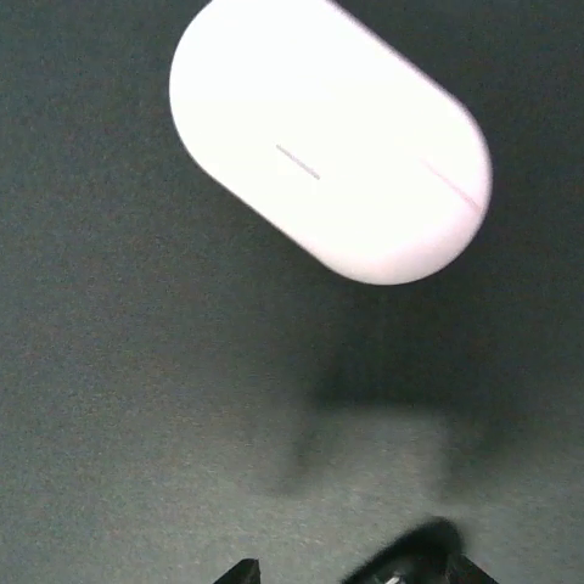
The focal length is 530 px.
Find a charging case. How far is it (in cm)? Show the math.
Position in the image: (318, 124)
Edges: (264, 217), (394, 49)
Apparent size = sqrt((394 - 264)**2 + (217 - 49)**2) = 212 px
Actual size ~ 4.2 cm
Distance from the camera = focal length * actual size / apparent size = 530 * 4.2 / 212 = 10.5 cm
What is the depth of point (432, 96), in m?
0.102
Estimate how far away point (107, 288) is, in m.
0.125
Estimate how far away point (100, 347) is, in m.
0.127
